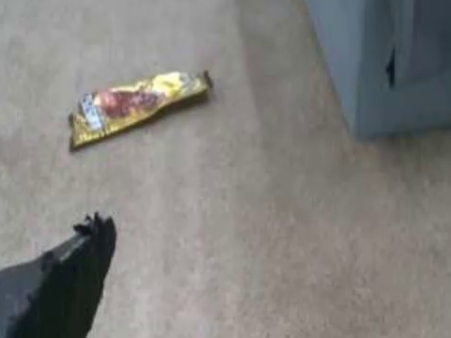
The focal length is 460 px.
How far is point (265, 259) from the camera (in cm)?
50.1
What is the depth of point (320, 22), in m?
0.68
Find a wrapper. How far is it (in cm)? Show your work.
Position in the image: (138, 106)
Edges: (68, 126), (208, 75)
Apparent size = √((208 - 68)² + (126 - 75)²) = 149 px
True size ≈ 20.1 cm
Distance from the camera = focal length · true size / apparent size = 460 · 20.1 / 149 = 62.1 cm
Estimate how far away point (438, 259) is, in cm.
48.8
